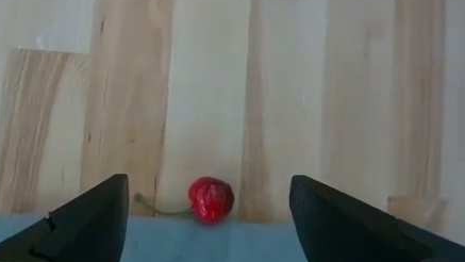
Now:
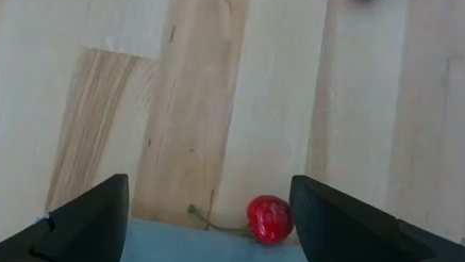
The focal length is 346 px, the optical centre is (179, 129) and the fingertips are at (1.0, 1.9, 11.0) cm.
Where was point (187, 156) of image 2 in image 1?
[128, 146]
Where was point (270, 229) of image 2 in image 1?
[210, 209]
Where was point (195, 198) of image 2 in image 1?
[139, 187]
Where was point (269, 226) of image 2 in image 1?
[209, 207]
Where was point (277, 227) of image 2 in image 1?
[216, 206]
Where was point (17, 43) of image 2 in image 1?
out of view
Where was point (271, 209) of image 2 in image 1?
[211, 190]
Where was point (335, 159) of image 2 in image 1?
[270, 136]
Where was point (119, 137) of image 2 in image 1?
[59, 135]
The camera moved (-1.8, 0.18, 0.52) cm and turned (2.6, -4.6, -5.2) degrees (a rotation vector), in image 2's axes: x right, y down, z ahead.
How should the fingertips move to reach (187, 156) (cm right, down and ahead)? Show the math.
In image 1: (128, 146)
Lens distortion: small
Corrected for the turn = (128, 146) rotated by (-2.6, 4.6, 5.2) degrees = (154, 158)
Parallax in x = 154 − 187 = -33 px
Pixels from centre = 154 − 179 = -25 px
Depth = (focal length × move right − pixels from centre × move ahead) / parallax = (346 × (-1.8) − (-25) × 0.52) / (-33) = (-622.8 − (-13)) / (-33) = -609.8 / (-33) = 18.5 cm
Right of the camera = (x − centre x) × depth / focal length = (187 − 179) × 18.5 / 346 = 0.4 cm
Down from the camera = (y − centre y) × depth / focal length = (156 − 129) × 18.5 / 346 = 1.4 cm
From the fingertips = (right, down, depth) − fingertips = (0.4, 1.4, 18.5) − (1.0, 1.9, 11.0) = (-0.6, -0.5, 7.5) cm
If I closed now, would that point be between the fingertips? no
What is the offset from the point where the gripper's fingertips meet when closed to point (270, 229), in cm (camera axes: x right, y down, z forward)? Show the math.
In image 1: (210, 209)
Lens distortion: small
Corrected for the turn = (210, 209) rotated by (-2.6, 4.6, 5.2) degrees = (230, 230)
Parallax in x = 230 − 270 = -40 px
Pixels from centre = 230 − 179 = 51 px
Depth = (focal length × move right − pixels from centre × move ahead) / parallax = (346 × (-1.8) − 51 × 0.52) / (-40) = (-622.8 − 26.52) / (-40) = -649.32 / (-40) = 16.2 cm
Right of the camera = (x − centre x) × depth / focal length = (270 − 179) × 16.2 / 346 = 4.3 cm
Down from the camera = (y − centre y) × depth / focal length = (229 − 129) × 16.2 / 346 = 4.7 cm
From the fingertips = (right, down, depth) − fingertips = (4.3, 4.7, 16.2) − (1.0, 1.9, 11.0) = (3.3, 2.8, 5.2) cm
If I closed now, would that point be between the fingertips? no
